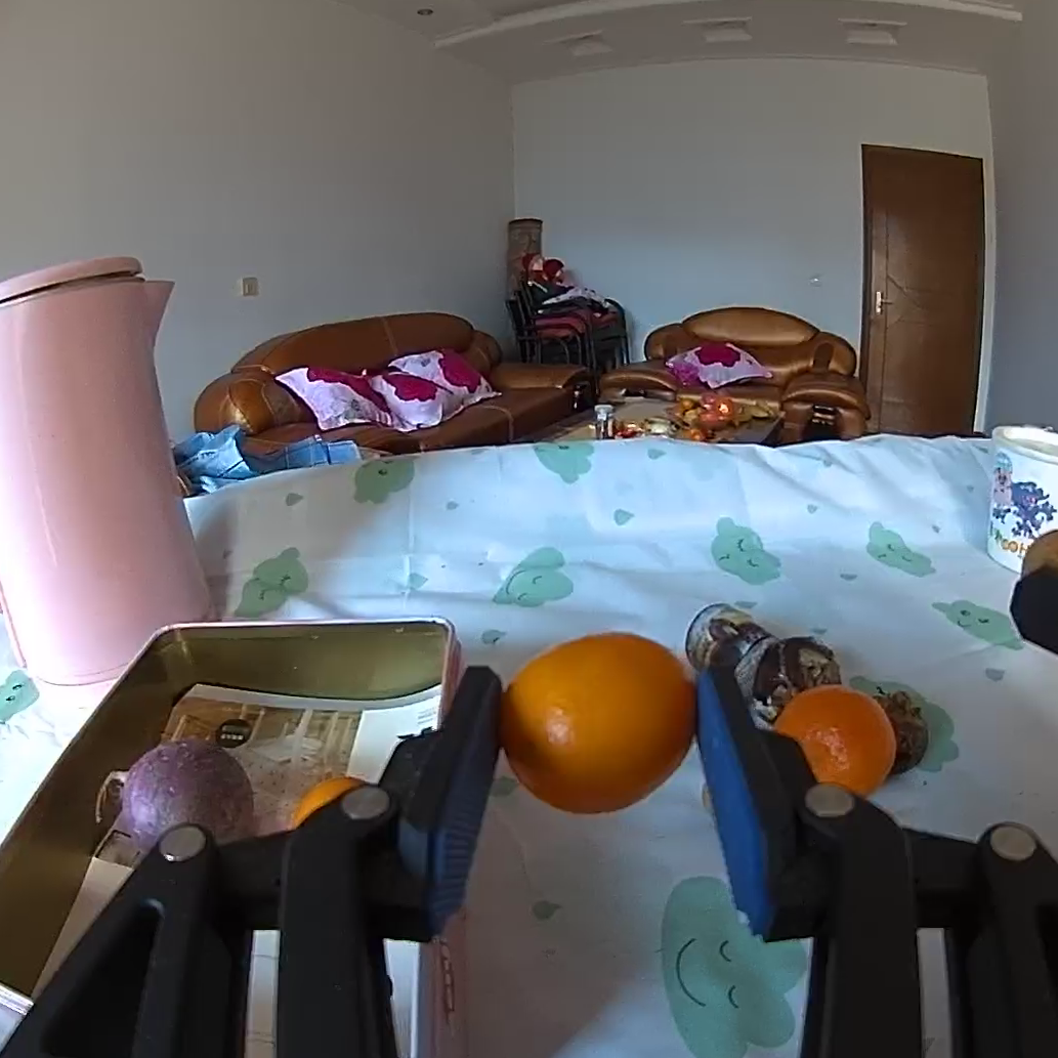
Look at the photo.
the pink kettle located at (106, 482) vs the orange located at (601, 713) closest:
the orange
the orange located at (601, 713) width, estimated:
4 centimetres
